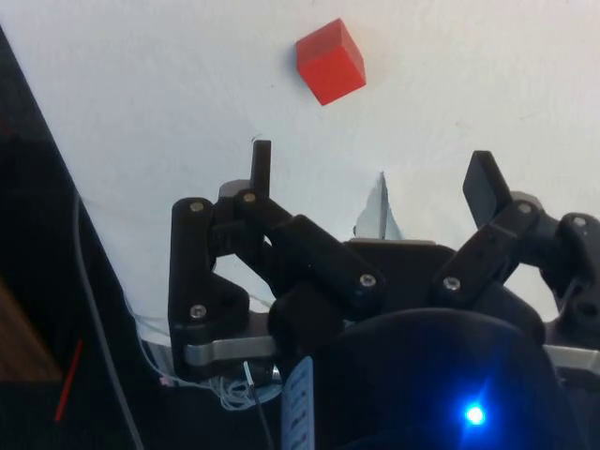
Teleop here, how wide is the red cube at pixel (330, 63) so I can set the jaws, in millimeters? approximately 61 millimeters
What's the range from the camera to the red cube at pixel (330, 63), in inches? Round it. approximately 21 inches
